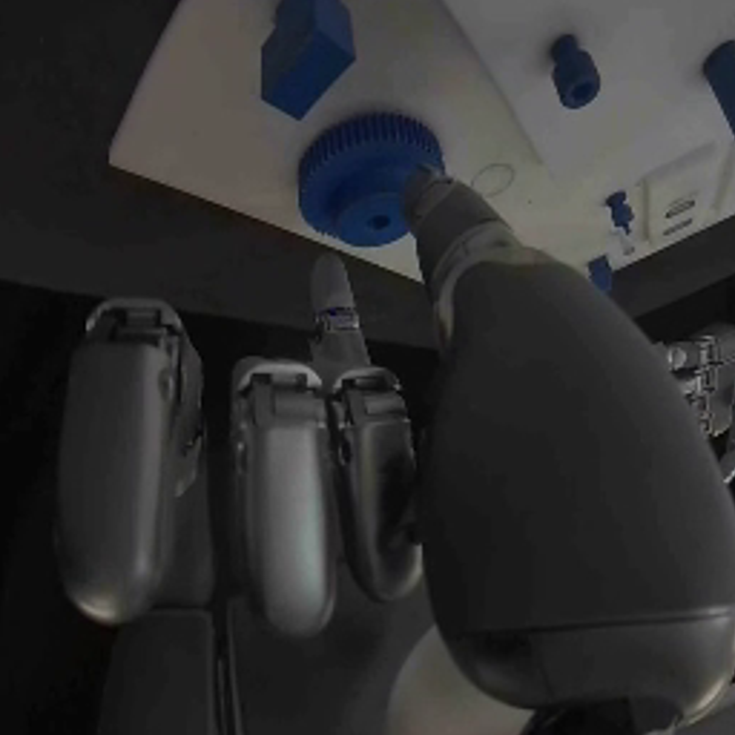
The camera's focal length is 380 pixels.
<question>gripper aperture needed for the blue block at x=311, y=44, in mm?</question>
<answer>Somewhere near 26 millimetres.</answer>
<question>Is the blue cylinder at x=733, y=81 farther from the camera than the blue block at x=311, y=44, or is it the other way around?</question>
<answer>The blue cylinder is more distant.</answer>
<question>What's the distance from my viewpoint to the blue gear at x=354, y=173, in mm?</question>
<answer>It's 136 millimetres away.</answer>
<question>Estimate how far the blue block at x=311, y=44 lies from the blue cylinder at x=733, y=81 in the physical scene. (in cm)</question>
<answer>It's about 14.1 centimetres.</answer>
